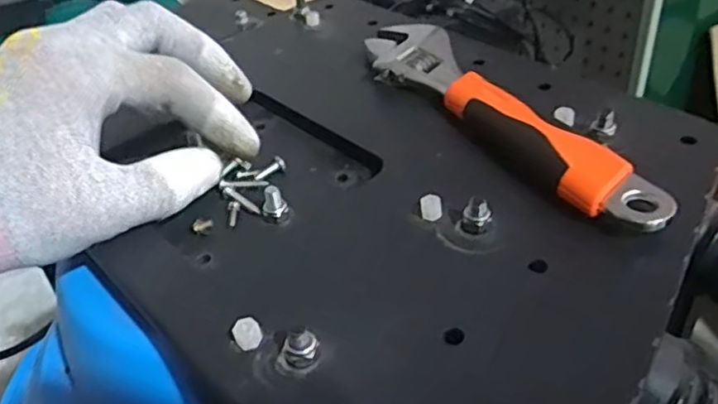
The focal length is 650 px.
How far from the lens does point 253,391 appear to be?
7.41 inches

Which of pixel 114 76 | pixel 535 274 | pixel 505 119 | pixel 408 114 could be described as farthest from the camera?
pixel 408 114

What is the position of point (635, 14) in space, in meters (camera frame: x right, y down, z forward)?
(0.477, -0.323, 1.125)

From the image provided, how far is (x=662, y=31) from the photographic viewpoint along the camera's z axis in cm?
120.7

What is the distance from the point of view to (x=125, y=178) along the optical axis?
0.240 m

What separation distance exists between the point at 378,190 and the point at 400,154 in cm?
2.4

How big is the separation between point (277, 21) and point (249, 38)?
0.025m

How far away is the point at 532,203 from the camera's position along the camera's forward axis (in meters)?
0.244

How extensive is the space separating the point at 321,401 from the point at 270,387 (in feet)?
0.052

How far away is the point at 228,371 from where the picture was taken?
19.5 cm

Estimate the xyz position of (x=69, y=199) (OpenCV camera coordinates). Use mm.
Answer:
(-101, -1, 228)

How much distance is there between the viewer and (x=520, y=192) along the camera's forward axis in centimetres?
24.8

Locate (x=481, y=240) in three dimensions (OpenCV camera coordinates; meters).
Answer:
(0.043, 0.014, 0.230)

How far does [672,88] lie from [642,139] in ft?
3.481

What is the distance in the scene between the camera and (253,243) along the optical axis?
254 mm

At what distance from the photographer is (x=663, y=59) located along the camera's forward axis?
1.210 meters

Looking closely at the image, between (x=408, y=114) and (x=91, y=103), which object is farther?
(x=408, y=114)

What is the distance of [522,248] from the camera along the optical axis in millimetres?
226

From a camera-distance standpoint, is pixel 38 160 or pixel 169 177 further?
pixel 169 177

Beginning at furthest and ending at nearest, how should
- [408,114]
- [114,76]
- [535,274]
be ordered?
[408,114] → [114,76] → [535,274]

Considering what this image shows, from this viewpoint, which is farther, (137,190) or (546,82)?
(546,82)

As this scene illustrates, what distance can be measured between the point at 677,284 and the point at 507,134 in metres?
0.086

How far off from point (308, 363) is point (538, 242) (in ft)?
0.297
